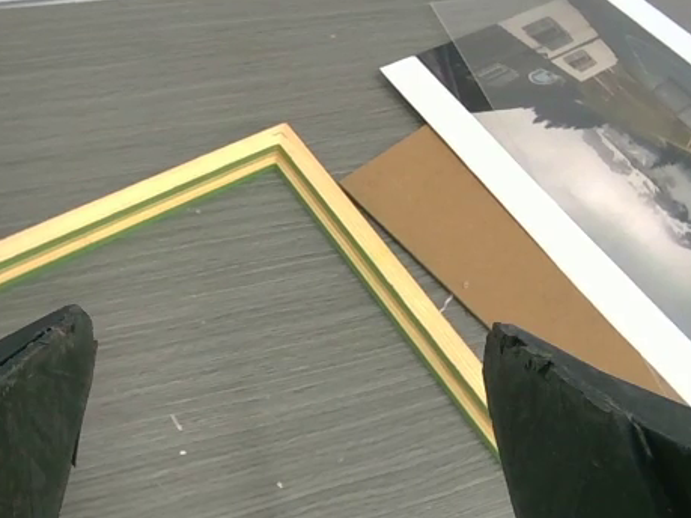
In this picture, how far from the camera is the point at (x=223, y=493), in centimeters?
34 cm.
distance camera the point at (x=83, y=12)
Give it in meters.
0.51 m.
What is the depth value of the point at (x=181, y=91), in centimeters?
48 cm.
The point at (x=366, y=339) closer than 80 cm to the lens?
Yes.
